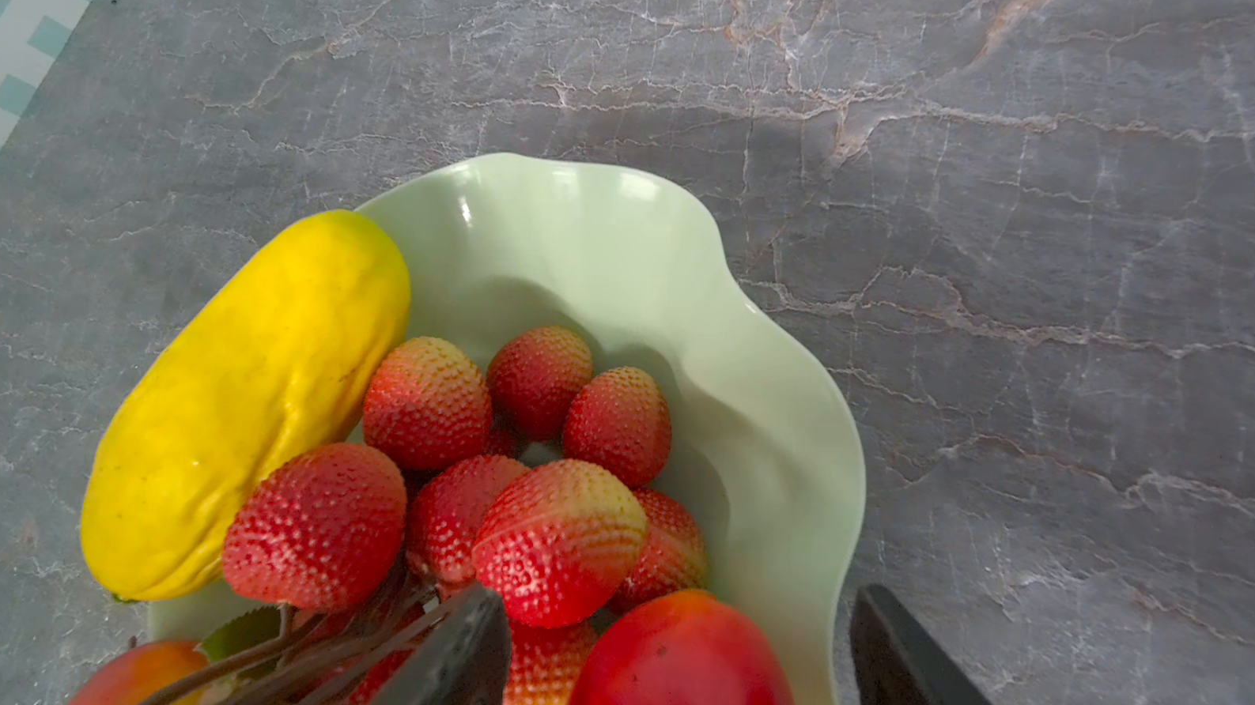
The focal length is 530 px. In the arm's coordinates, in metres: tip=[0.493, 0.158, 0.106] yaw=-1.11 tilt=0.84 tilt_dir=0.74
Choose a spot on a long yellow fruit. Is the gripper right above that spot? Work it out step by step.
Long yellow fruit: pixel (251, 392)
Going straight down, the gripper lands at: (685, 631)
Gap right in the picture ≈ -0.131 m
Gap up in the picture ≈ 0.049 m
Picture right, in the arm's axes = (cos(yaw), sin(yaw)) = (cos(-1.11), sin(-1.11)) = (0.445, -0.896)
Picture up, in the arm's axes = (-sin(yaw), cos(yaw)) = (0.896, 0.445)
Move = gap right × picture right + gap up × picture up = -0.131 × (0.445, -0.896) + 0.049 × (0.896, 0.445) = (-0.014, 0.139) m
Target = tip + move = (0.493, 0.158) + (-0.014, 0.139) = (0.479, 0.297) m
Distance to move = √((-0.014)² + 0.139²) = 0.140 m
Lined up (within 0.02 m)? 0.140 ≥ 0.02, so no
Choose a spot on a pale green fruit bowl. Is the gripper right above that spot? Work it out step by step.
Pale green fruit bowl: pixel (588, 247)
Going straight down, the gripper lands at: (685, 631)
Gap right in the picture ≈ -0.049 m
Gap up in the picture ≈ 0.102 m
Picture right, in the arm's axes = (cos(yaw), sin(yaw)) = (cos(-1.11), sin(-1.11)) = (0.445, -0.896)
Picture up, in the arm's axes = (-sin(yaw), cos(yaw)) = (0.896, 0.445)
Move = gap right × picture right + gap up × picture up = -0.049 × (0.445, -0.896) + 0.102 × (0.896, 0.445) = (0.070, 0.089) m
Target = tip + move = (0.493, 0.158) + (0.070, 0.089) = (0.563, 0.247) m
Distance to move = √(0.070² + 0.089²) = 0.113 m
Lined up (within 0.02 m)? 0.113 ≥ 0.02, so no
